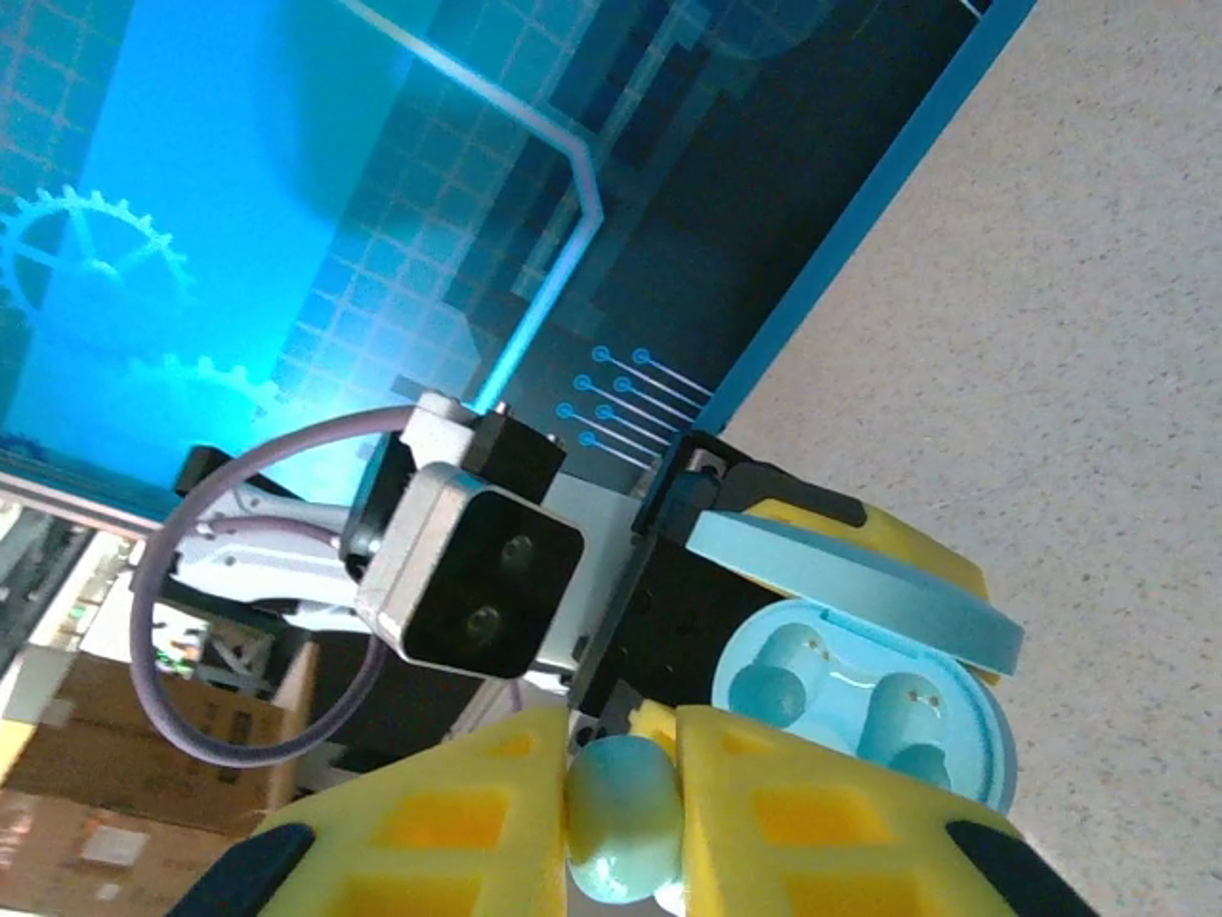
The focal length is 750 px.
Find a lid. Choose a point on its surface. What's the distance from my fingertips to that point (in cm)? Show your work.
Where the fingertips would meet: pixel (625, 744), depth ~ 9.3 cm
Lid: pixel (863, 583), depth ~ 11.0 cm
Ahead = object depth - fingertip depth = 11.0 - 9.3 = 1.7 cm
Right of the fingertips ~ 3.6 cm
Down from the fingertips ~ -1.7 cm
Distance = sqrt(ahead**2 + right**2 + down**2) = sqrt(1.7**2 + 3.6**2 + (-1.7)**2) = 4.3 cm
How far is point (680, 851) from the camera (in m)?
0.083
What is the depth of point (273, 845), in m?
0.060
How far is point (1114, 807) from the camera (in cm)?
34.6
